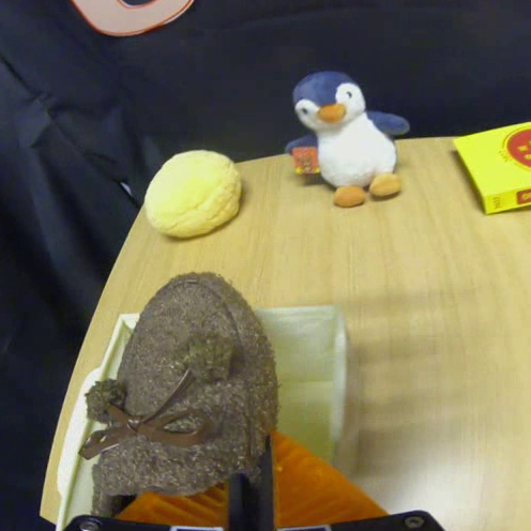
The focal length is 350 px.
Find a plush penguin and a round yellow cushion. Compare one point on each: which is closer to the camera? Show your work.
Plush penguin: at (347, 140), depth ≈ 41.9 cm
Round yellow cushion: at (193, 194), depth ≈ 49.3 cm
Compare the depths: 41.9 < 49.3
Closer to the camera: plush penguin
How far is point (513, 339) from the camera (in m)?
0.299
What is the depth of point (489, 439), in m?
0.256
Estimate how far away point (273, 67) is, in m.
0.567
